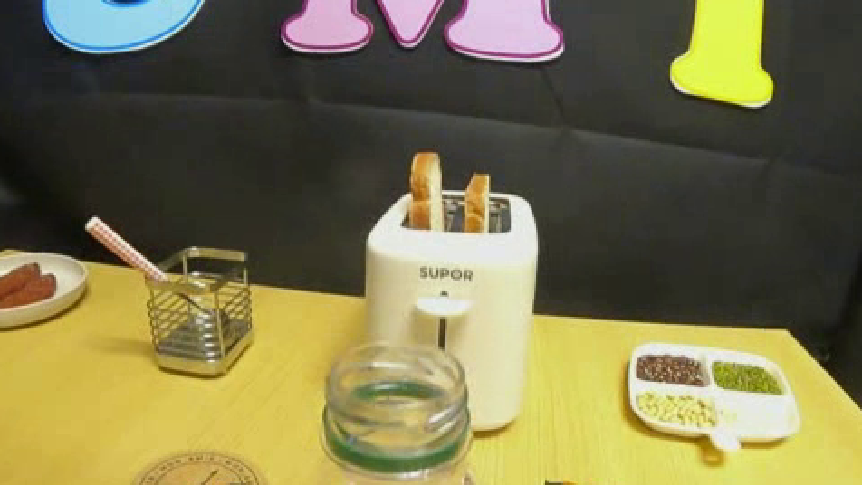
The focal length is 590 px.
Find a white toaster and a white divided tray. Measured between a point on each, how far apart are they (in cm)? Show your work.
White toaster: pixel (450, 279), depth: about 40.3 cm
White divided tray: pixel (707, 409), depth: about 42.8 cm
Gap across the image: about 25.2 cm
Depth gap = 42.8 - 40.3 = 2.5 cm
Distance = sqrt(gap across the image^2 + depth gap^2) = sqrt(25.2^2 + 2.5^2) = 25.3 cm
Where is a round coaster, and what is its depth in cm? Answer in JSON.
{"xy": [200, 469], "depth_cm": 37.4}
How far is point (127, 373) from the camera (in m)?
0.50
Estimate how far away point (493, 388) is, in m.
0.43
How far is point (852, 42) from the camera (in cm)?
61.3
